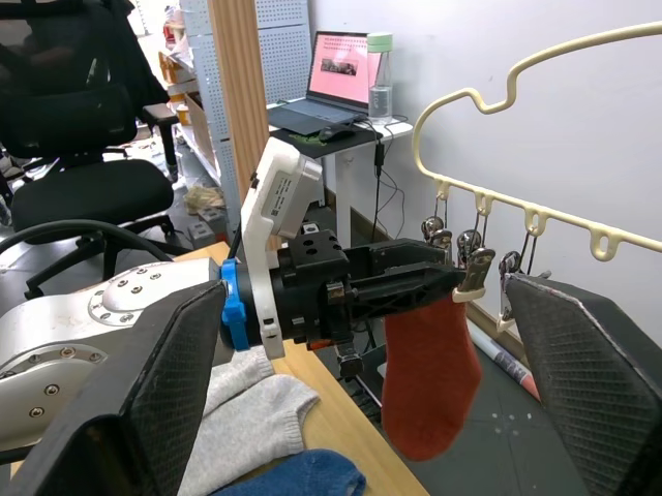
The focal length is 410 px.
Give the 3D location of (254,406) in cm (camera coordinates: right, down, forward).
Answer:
(-7.8, 15.7, 39.2)

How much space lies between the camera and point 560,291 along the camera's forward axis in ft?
0.28

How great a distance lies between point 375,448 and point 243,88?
404 millimetres

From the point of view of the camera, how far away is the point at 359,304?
0.750 feet

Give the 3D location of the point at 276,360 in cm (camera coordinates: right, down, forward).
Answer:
(-6.5, 12.8, 44.9)

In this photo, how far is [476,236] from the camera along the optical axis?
0.26 meters

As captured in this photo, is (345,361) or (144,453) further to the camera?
(345,361)

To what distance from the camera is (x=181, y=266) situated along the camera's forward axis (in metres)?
0.23

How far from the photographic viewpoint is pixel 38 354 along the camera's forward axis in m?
0.18

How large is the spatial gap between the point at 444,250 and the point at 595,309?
19.8 cm

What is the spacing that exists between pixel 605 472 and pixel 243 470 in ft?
1.08

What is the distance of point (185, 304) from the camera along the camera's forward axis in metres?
0.08

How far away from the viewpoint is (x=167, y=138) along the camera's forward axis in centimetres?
155.0

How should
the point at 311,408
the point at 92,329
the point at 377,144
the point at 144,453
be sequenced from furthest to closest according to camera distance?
the point at 377,144
the point at 311,408
the point at 92,329
the point at 144,453

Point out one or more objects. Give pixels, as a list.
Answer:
- rust-red sock (429,377)

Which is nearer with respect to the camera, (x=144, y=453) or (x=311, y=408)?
(x=144, y=453)

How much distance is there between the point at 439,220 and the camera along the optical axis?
0.922ft

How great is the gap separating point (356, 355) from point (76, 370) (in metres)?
0.14
